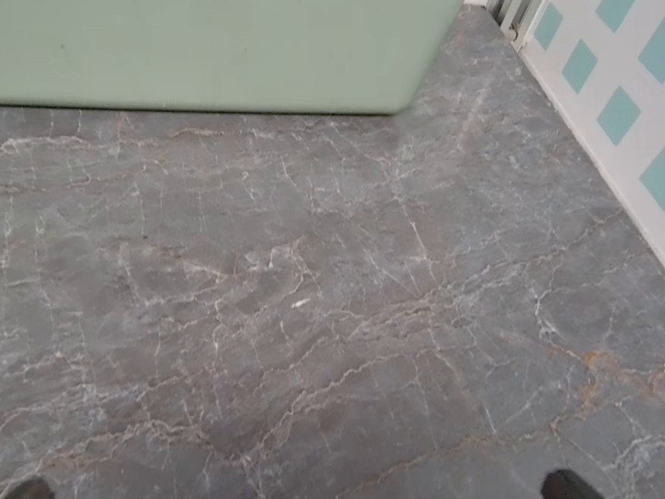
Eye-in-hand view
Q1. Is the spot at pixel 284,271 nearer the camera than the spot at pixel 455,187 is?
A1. Yes.

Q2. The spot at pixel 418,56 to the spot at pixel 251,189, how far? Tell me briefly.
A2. Best guess: 0.11 m.

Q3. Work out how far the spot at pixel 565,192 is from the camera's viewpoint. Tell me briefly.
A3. The spot at pixel 565,192 sits about 0.29 m away.

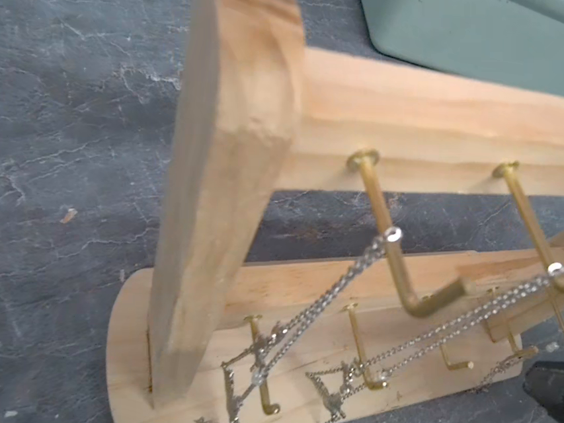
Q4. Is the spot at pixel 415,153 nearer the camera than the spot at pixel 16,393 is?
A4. Yes.

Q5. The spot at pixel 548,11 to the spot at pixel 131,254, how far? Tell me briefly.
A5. Best guess: 0.35 m.

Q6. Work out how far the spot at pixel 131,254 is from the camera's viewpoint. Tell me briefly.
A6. The spot at pixel 131,254 sits about 0.25 m away.

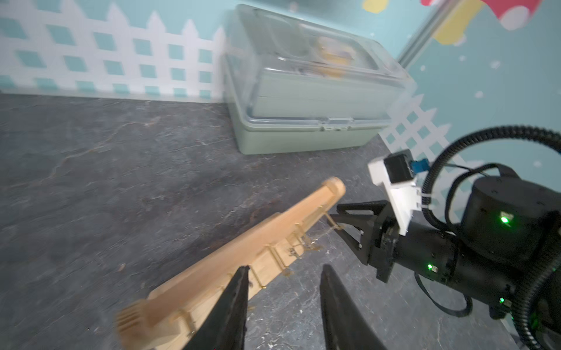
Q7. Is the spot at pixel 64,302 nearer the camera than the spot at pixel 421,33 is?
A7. Yes.

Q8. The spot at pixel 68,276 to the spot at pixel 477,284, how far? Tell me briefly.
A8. Best guess: 0.49 m.

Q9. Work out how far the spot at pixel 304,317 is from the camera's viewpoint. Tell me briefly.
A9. The spot at pixel 304,317 sits about 0.32 m away.

